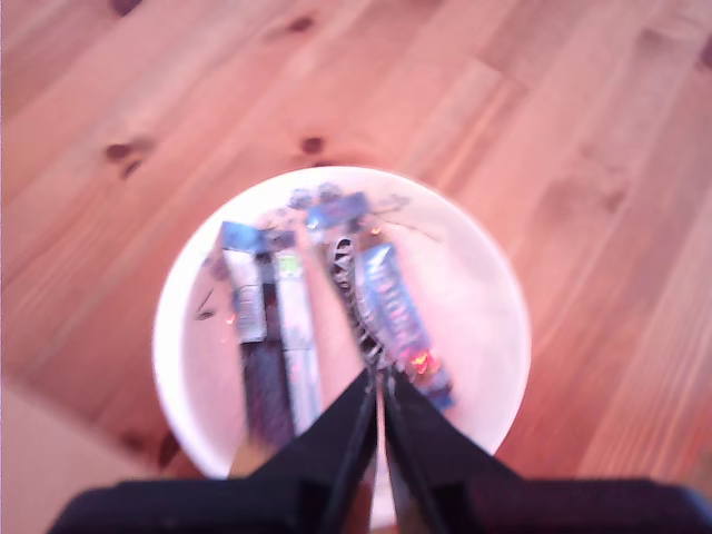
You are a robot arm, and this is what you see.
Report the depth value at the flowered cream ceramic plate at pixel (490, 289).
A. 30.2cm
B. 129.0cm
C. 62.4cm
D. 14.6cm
A.
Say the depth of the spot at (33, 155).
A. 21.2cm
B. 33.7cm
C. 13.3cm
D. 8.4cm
B.
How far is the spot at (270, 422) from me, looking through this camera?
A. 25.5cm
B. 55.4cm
A.
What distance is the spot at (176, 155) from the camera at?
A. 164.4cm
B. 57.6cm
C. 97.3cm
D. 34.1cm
D.
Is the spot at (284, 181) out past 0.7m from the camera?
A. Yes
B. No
B.
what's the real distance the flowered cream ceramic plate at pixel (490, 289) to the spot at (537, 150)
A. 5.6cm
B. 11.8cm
B.
